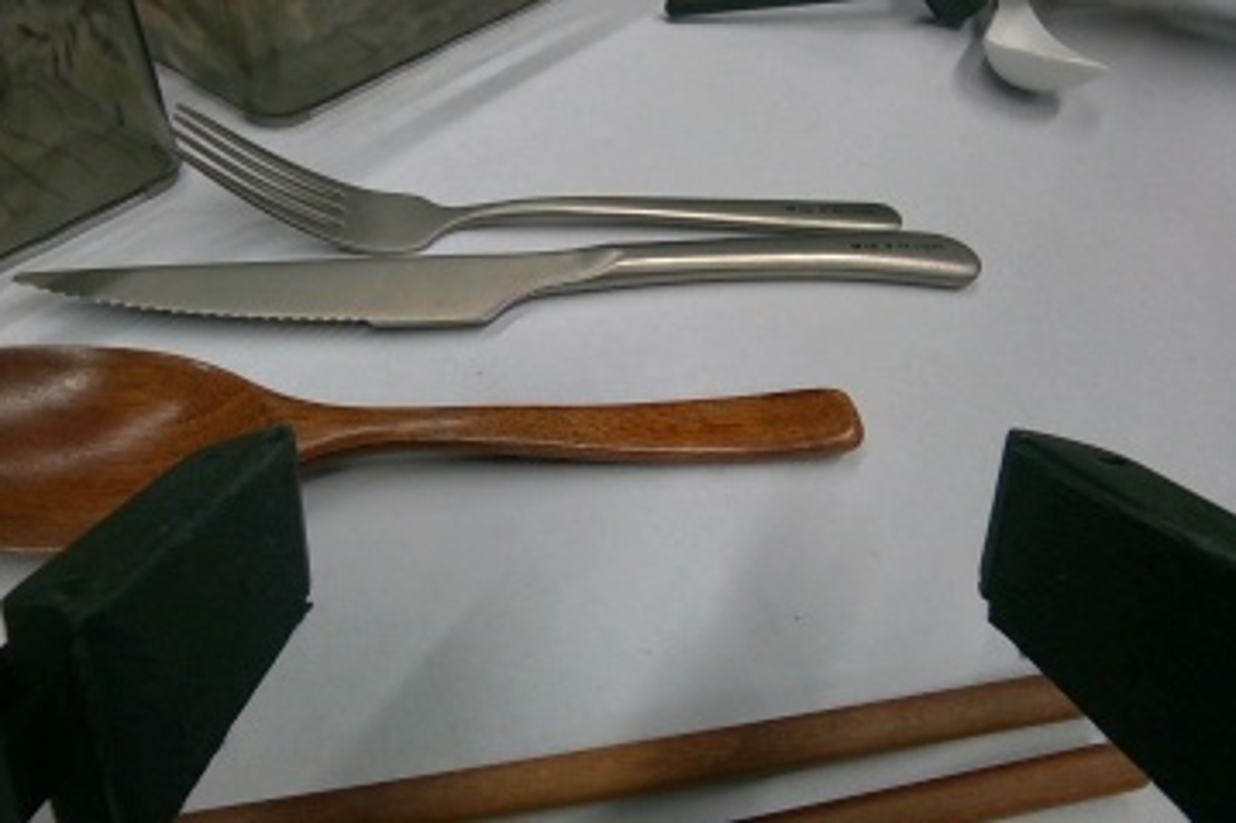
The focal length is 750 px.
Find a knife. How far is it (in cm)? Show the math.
Location: (438, 290)
Opposite edges: (113, 305), (979, 263)
Apparent span = sqrt((979 - 113)**2 + (305 - 263)**2) = 867 px
Real span ~ 21.2 cm
Distance = focal length * real span / apparent span = 750 * 21.2 / 867 = 18.3 cm
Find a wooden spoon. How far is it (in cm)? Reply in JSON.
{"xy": [8, 439], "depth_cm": 11.9}
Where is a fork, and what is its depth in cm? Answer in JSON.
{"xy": [373, 222], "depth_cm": 18.3}
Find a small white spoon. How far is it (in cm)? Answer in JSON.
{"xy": [1038, 63], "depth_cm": 27.0}
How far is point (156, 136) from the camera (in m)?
0.175
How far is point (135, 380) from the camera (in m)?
0.133
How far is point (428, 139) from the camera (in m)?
0.213
